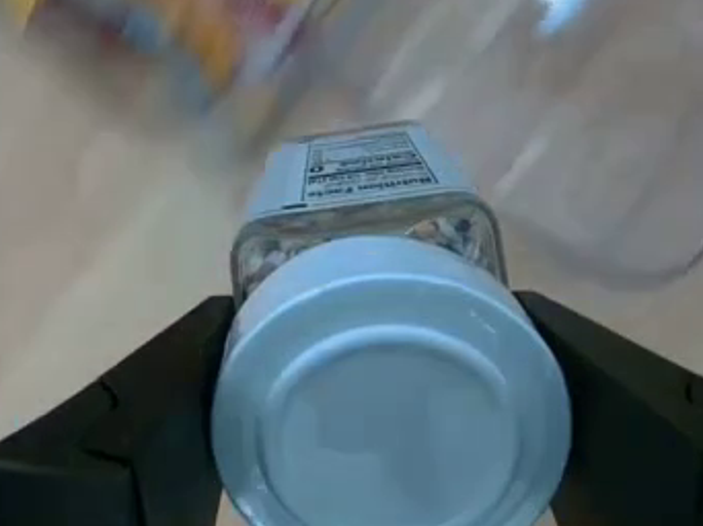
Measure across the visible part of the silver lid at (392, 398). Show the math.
Physical size ≈ 4.2 cm
Opposite edges: (216, 398), (568, 398)
Apparent size = 568 − 216 = 352 px
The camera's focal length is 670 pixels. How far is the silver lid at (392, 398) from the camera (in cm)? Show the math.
Distance = focal length × physical size / apparent size = 670 × 4.2 / 352 = 8.0 cm
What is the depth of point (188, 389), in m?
0.075
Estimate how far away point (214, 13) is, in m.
0.305
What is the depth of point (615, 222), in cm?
33.0
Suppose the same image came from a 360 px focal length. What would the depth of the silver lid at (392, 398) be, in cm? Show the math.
Distance = focal length × physical size / apparent size = 360 × 4.2 / 352 = 4.3 cm
